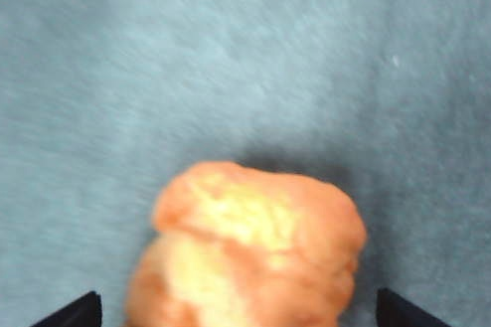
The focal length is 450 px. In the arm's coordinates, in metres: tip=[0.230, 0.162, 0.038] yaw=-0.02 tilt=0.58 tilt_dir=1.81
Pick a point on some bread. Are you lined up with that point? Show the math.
Bread: pixel (241, 309)
Spot straight below the gripper: (242, 304)
Gap right in the picture: about 0.004 m
Gap up in the picture: about 0.000 m
Picture right, in the arm's axes = (cos(yaw), sin(yaw)) = (cos(-0.02), sin(-0.02)) = (1.000, -0.020)
Picture up, in the arm's axes = (-sin(yaw), cos(yaw)) = (0.020, 1.000)
Move = gap right * picture right + gap up * picture up = 0.004 * (1.000, -0.020) + 0.000 * (0.020, 1.000) = (0.004, 0.000) m
New position = tip + move = (0.230, 0.162) + (0.004, 0.000) = (0.234, 0.162) m
Distance to move = sqrt(0.004^2 + 0.000^2) = 0.004 m
Lined up (within 0.02 m)? 0.004 < 0.02, so yes
